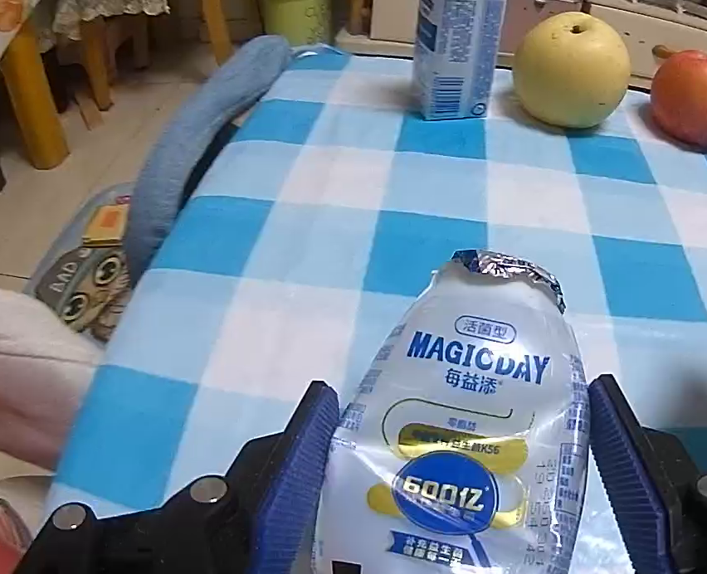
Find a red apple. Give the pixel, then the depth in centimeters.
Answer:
(699, 96), 27.4 centimeters

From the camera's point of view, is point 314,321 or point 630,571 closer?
point 630,571

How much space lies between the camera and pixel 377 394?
0.372 ft

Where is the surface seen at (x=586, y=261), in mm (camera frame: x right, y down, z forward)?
(113, -12, 230)

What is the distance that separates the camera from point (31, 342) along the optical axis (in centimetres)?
20.2

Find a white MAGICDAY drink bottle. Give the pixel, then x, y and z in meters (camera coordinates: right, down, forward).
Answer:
(462,465), at (0.022, 0.038, 0.101)

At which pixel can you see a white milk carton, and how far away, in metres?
(458, 26), 0.271 metres

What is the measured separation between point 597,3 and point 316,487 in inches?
52.87

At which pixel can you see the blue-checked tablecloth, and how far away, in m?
[636, 233], 0.243 m

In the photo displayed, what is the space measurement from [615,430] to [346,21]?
145.3cm

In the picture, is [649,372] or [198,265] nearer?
[649,372]

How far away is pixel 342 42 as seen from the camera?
4.165 ft

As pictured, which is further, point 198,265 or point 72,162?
point 72,162

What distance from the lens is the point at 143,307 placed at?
221 millimetres

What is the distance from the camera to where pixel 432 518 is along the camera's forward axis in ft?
0.31

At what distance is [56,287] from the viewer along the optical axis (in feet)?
1.62

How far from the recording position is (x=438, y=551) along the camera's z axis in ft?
0.29

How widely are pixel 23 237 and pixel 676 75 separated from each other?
1192mm

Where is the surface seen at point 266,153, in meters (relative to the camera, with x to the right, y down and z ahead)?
(-0.055, -0.079, 0.300)

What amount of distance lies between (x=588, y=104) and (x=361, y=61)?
7.60 inches

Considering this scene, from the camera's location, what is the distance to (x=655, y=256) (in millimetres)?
230
